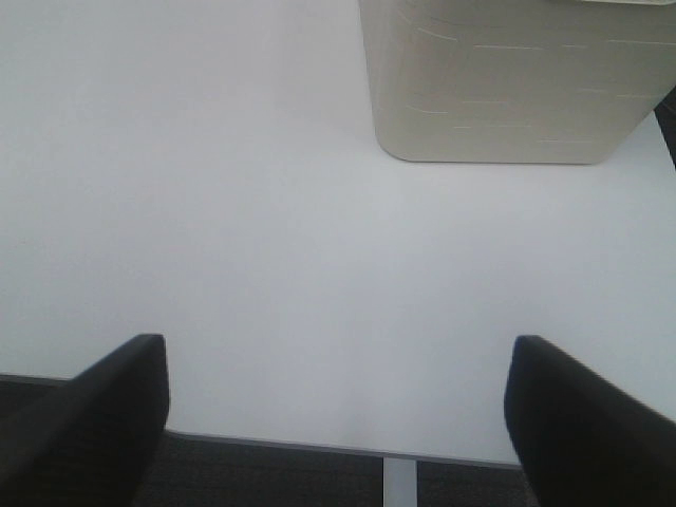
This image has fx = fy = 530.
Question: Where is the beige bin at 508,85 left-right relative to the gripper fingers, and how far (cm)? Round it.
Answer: right by 13

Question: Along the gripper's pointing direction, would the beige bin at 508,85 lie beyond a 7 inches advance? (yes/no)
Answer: yes

